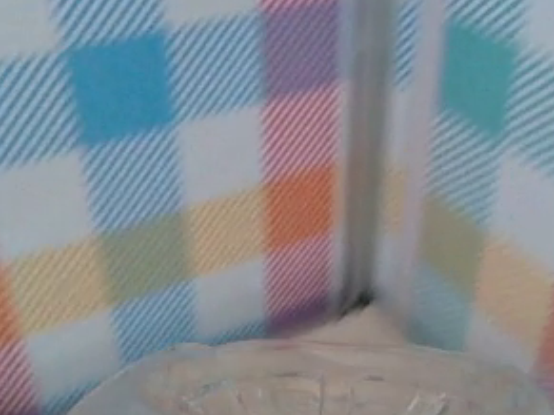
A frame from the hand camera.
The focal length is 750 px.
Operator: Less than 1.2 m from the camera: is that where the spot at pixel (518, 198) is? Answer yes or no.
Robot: yes
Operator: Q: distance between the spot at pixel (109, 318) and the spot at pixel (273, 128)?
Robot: Estimated: 0.247 m.
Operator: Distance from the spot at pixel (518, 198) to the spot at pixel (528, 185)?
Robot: 0.019 m or so.
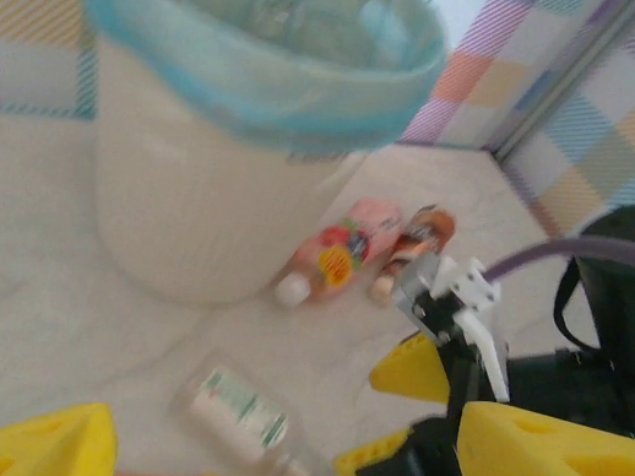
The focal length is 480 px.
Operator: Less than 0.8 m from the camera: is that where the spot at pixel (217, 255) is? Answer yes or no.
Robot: yes
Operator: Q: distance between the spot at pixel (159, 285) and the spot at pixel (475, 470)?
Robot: Estimated: 0.413 m.
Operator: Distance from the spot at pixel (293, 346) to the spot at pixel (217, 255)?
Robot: 0.146 m or so.
